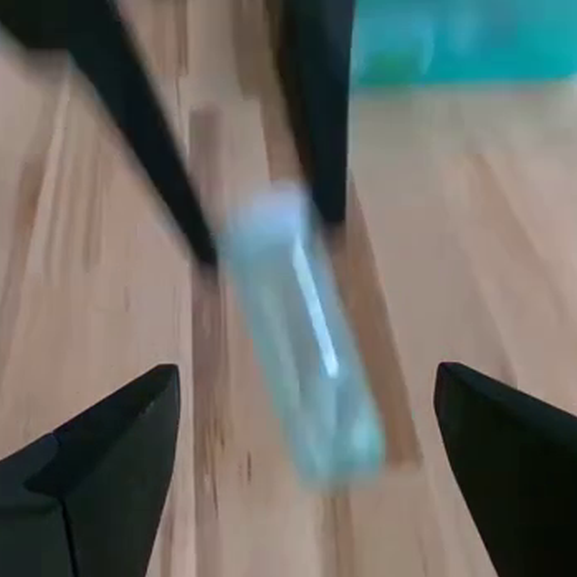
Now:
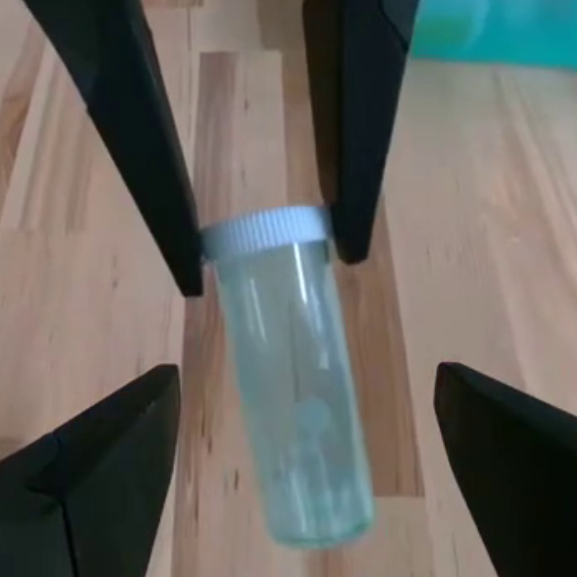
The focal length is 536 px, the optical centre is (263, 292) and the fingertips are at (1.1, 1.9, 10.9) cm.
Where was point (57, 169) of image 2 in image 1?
[71, 221]
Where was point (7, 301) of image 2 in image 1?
[35, 334]
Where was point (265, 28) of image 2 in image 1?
[244, 86]
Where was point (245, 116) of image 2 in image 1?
[232, 158]
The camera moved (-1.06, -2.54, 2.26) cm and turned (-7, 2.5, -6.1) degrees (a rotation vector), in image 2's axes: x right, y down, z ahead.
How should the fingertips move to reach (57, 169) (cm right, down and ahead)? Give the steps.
Same point in image 1: (71, 221)
Lens distortion: small
Without the rotation = (71, 221) rotated by (7, -2.5, 6.1) degrees = (51, 129)
Disparity in y = 129 - 169 = -40 px
Pixels from centre = 129 - 292 = -163 px
Depth = (focal length * move down - pixels from centre * move ahead) / disparity = (536 * (-2.54) - (-163) * 2.26) / (-40) = (-1361.44 - (-368.38)) / (-40) = -993.06 / (-40) = 24.8 cm
Right of the camera: about -9.7 cm
Down from the camera: about -5.8 cm
From the fingertips = (right, down, depth) - fingertips = (-9.7, -5.8, 24.8) - (1.1, 1.9, 10.9) = (-10.8, -7.7, 13.9) cm
Would the fingertips close on that exact spot? no
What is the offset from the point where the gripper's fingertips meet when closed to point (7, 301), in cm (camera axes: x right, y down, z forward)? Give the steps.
Same point in image 1: (35, 334)
Lens distortion: small
Without the rotation = (35, 334) rotated by (7, -2.5, 6.1) degrees = (7, 242)
Disparity in y = 242 - 301 = -59 px
Pixels from centre = 242 - 292 = -50 px
Depth = (focal length * move down - pixels from centre * move ahead) / disparity = (536 * (-2.54) - (-50) * 2.26) / (-59) = (-1361.44 - (-113)) / (-59) = -1248.44 / (-59) = 21.2 cm
Right of the camera = (x - centre x) * depth / focal length = (7 - 263) * 21.2 / 536 = -10.1 cm
Down from the camera = (y - centre y) * depth / focal length = (301 - 292) * 21.2 / 536 = 0.4 cm
From the fingertips = (right, down, depth) - fingertips = (-10.1, 0.4, 21.2) - (1.1, 1.9, 10.9) = (-11.2, -1.5, 10.3) cm
Would the fingertips close on that exact spot? no
